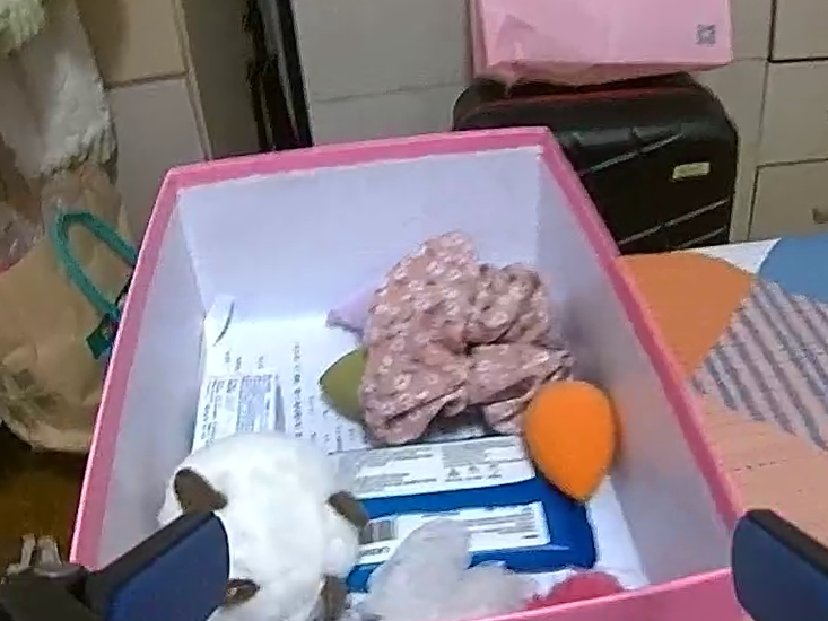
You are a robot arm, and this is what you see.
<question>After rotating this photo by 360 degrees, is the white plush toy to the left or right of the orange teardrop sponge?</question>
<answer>left</answer>
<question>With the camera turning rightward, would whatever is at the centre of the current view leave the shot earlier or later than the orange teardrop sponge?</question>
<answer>earlier</answer>
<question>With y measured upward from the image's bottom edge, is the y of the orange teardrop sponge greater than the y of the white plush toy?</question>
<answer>yes</answer>
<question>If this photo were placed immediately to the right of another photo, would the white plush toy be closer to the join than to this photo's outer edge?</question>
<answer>yes</answer>
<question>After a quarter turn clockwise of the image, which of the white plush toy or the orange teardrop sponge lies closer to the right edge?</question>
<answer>the orange teardrop sponge</answer>
